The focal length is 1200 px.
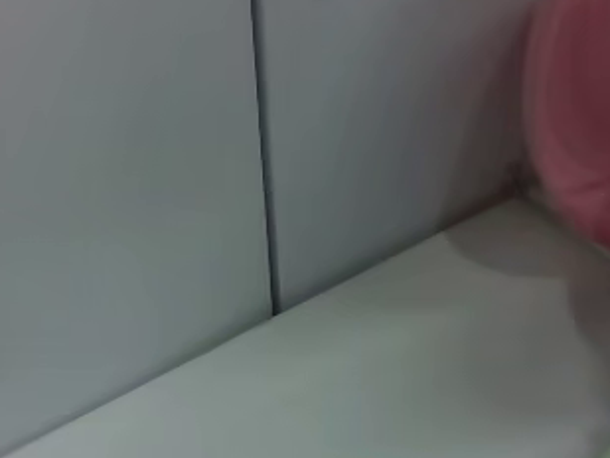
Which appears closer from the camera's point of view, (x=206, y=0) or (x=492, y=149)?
(x=206, y=0)

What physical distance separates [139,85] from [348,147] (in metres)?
0.112

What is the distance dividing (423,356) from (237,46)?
0.154 meters

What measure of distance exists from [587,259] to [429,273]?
67 mm

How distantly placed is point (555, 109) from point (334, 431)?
150 mm

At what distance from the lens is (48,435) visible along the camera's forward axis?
0.471m

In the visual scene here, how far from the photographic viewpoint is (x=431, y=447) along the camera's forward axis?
45.8cm

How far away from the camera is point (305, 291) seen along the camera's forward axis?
0.523 metres

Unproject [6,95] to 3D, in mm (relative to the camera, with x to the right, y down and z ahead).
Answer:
(-93, -42, 373)

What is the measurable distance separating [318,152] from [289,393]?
0.097 meters

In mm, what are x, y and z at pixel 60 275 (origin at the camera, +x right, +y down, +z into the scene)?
(-88, 17, 430)

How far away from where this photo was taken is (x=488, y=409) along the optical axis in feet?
1.549

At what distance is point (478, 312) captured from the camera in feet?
1.681

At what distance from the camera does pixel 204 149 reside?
1.442 feet

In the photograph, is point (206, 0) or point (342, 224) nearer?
point (206, 0)

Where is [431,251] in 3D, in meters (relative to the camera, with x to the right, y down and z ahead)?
(0.056, 0.010, 0.543)

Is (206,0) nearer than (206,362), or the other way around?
(206,0)

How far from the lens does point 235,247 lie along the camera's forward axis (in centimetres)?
48.0

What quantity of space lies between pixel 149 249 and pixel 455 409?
13.4 centimetres

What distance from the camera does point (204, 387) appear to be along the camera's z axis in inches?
19.16

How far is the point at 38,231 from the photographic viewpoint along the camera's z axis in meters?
0.412
